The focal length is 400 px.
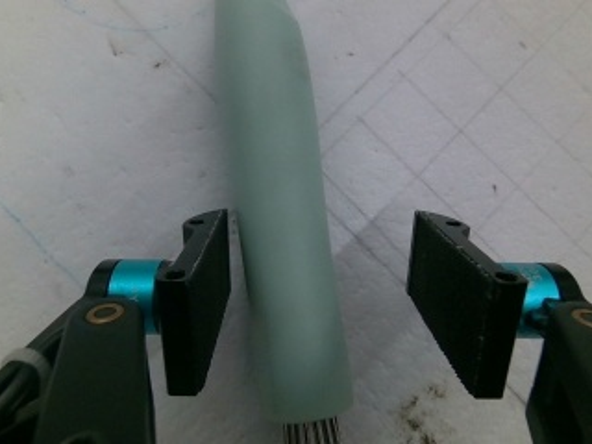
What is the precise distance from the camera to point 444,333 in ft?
0.267

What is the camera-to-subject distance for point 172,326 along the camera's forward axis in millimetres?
66

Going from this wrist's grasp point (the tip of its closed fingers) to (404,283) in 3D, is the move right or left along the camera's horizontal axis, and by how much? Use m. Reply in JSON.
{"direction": "right", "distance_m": 0.026}

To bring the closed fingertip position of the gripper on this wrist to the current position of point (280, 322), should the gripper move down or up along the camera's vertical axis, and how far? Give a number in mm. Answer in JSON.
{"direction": "down", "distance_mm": 17}

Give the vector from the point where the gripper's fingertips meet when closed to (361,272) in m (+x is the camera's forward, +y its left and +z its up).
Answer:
(0.003, -0.013, -0.007)

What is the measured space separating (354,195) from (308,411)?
2.35 inches

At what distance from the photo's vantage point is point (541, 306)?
0.244ft

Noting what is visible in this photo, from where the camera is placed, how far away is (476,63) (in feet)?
0.415

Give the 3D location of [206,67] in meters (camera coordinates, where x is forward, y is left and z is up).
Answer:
(0.119, 0.027, 0.046)

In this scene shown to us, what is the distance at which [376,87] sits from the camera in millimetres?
123

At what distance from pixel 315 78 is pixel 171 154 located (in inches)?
1.92

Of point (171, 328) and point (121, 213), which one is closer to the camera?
point (171, 328)

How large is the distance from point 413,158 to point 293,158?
0.038 m

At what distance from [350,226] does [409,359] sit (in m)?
0.041

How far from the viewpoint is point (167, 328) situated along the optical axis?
0.066 m

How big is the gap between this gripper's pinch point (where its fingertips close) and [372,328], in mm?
28

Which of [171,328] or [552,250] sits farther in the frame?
[552,250]

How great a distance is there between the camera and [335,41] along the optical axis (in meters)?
0.123

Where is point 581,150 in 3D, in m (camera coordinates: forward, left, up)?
(0.126, -0.088, 0.022)

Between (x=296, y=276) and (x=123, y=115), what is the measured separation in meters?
0.071

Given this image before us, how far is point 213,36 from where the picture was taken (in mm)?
121

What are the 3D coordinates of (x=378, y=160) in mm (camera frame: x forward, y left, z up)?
(120, -24, 18)

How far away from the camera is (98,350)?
2.21 inches

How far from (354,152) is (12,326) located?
10.8 cm
